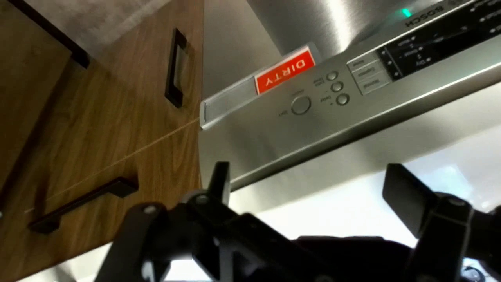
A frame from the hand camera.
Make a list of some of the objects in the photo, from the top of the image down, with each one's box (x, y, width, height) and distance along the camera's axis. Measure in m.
brown wooden cabinet: [14, 0, 189, 209], 0.638 m
brown wooden cabinet: [0, 0, 71, 190], 0.828 m
stainless steel dishwasher: [199, 0, 302, 190], 0.283 m
brown wooden cabinet: [0, 123, 201, 159], 0.417 m

